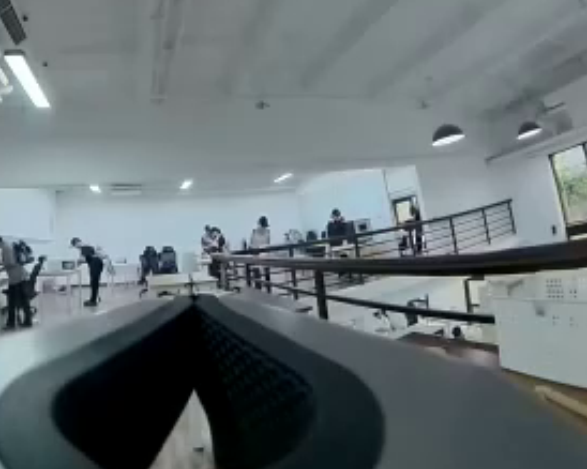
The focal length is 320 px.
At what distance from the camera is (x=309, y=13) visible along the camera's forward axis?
10.790ft

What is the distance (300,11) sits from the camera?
126.08 inches

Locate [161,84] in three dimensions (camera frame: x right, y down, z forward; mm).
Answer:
(-1743, -1989, 3764)

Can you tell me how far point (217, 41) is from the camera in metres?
3.402

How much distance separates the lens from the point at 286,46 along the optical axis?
3.849 metres

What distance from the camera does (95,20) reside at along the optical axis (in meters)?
2.312

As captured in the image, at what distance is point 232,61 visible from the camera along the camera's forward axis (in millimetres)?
3932

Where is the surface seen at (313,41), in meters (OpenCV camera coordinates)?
(0.391, -2.535, 3.892)

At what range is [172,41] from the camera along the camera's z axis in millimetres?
2898

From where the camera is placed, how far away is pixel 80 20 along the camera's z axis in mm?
2235

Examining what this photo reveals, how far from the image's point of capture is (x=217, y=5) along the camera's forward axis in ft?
9.018

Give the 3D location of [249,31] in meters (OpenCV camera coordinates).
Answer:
(-0.433, -2.419, 3.346)
